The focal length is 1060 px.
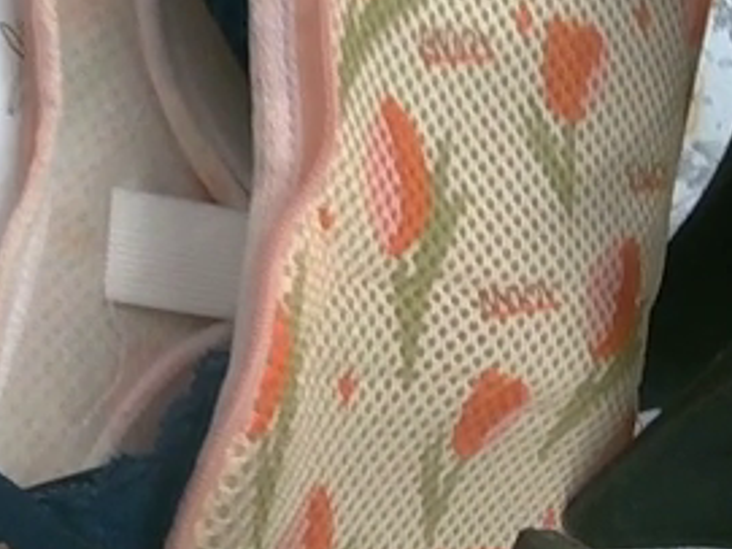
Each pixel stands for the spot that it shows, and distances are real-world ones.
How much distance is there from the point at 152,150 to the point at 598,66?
98 mm

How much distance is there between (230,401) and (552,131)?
3.94 inches

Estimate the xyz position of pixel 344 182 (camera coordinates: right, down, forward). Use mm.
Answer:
(-4, -16, 196)

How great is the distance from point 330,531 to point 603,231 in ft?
0.315

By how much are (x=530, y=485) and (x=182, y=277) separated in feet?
0.295

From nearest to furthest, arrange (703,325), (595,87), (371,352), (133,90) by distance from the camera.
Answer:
(371,352)
(133,90)
(595,87)
(703,325)

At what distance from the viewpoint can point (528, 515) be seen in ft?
0.784

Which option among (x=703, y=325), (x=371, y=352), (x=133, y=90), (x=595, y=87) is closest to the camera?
(x=371, y=352)

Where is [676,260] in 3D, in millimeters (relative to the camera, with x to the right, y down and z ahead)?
(80, -2, 291)

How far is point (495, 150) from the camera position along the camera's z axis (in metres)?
0.226

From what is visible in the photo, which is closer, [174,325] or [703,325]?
[174,325]

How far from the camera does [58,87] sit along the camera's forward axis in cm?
21.1

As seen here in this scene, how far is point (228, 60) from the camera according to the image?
0.228 m

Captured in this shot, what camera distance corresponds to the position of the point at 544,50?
0.234m

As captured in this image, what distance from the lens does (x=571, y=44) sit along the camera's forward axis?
0.787ft

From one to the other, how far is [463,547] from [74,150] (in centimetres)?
11.6

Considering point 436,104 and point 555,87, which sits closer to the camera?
point 436,104

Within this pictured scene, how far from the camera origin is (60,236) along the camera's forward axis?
210 mm

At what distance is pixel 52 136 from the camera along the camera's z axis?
0.211m

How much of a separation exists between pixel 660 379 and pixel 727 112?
115mm

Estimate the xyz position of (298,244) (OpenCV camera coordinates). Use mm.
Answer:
(-12, -5, 184)

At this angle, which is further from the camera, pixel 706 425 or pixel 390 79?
pixel 706 425

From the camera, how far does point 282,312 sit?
18.1 cm
